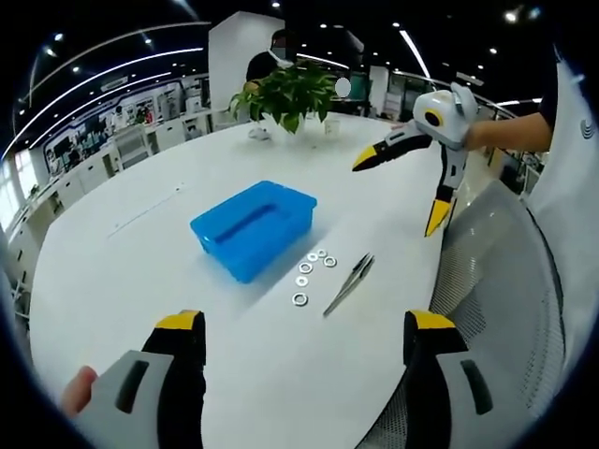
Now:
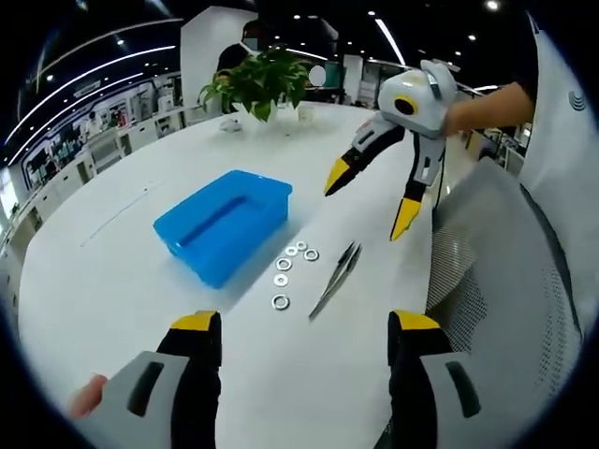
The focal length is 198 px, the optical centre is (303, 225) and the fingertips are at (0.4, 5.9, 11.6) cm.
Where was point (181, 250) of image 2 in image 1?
[215, 248]
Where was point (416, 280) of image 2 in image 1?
[420, 292]
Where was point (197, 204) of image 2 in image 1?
[231, 208]
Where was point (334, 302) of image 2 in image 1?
[347, 303]
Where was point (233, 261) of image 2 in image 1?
[261, 261]
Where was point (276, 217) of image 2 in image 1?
[301, 226]
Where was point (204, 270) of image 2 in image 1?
[236, 267]
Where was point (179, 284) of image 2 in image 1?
[210, 279]
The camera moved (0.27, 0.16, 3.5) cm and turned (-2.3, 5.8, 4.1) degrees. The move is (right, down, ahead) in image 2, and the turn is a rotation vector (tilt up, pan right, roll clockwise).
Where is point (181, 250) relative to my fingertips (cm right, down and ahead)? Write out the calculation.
In image 1: (215, 248)
Lens distortion: too large to triangulate
Depth ≈ 17.8 cm
Right of the camera ≈ -12.8 cm
Down from the camera ≈ 2.5 cm
Offset = (right, down, depth) − fingertips = (-12.8, 2.5, 17.8) − (0.4, 5.9, 11.6) = (-13.2, -3.4, 6.2) cm
Is that point where the fingertips would close? no
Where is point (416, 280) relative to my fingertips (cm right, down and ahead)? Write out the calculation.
In image 1: (420, 292)
Lens distortion: too large to triangulate
Depth ≈ 21.7 cm
Right of the camera ≈ 14.4 cm
Down from the camera ≈ 6.9 cm
Offset = (right, down, depth) − fingertips = (14.4, 6.9, 21.7) − (0.4, 5.9, 11.6) = (14.0, 1.0, 10.1) cm
Is that point where the fingertips would close? no
